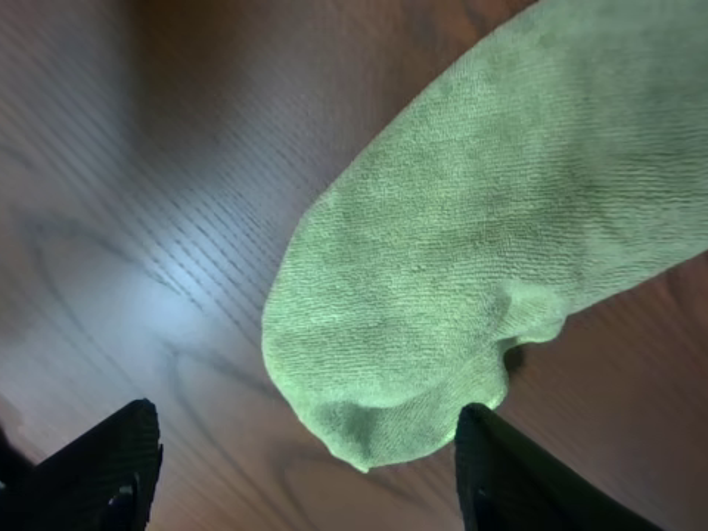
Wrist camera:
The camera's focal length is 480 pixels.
Moving straight along its axis, the tool tip reaches the level of the cloth at (575, 162) after 4 inches.
To be in line with the cloth at (575, 162), the fingertips should slide 4 inches right.
In the wrist camera image, pointing straight at the cloth at (575, 162) requires the gripper to move up.
